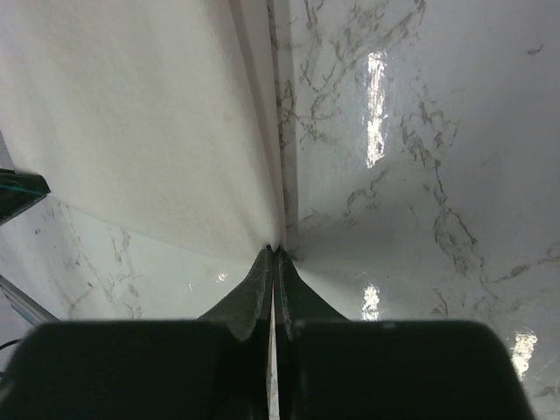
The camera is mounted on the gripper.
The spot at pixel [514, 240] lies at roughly 4 in from the camera.
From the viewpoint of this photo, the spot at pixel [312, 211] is 5 in away.
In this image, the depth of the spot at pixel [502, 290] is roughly 4 in.
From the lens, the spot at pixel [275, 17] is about 4 in away.
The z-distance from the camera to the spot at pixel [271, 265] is 5 in.
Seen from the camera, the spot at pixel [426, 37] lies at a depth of 3 in.
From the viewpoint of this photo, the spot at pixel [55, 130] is 8 in away.
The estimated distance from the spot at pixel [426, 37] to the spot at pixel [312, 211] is 3 in.
